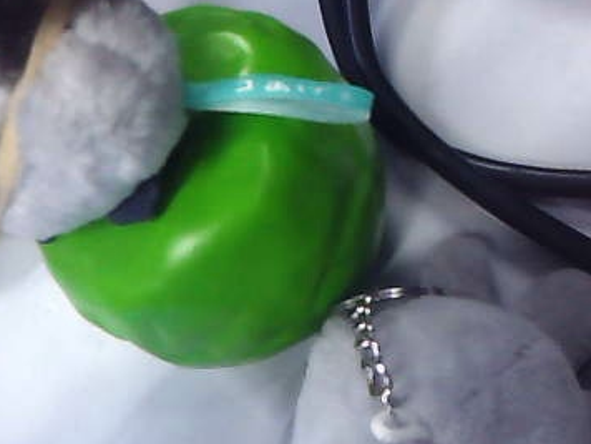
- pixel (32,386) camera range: 228 mm
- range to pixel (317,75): 154 mm
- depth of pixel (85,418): 217 mm
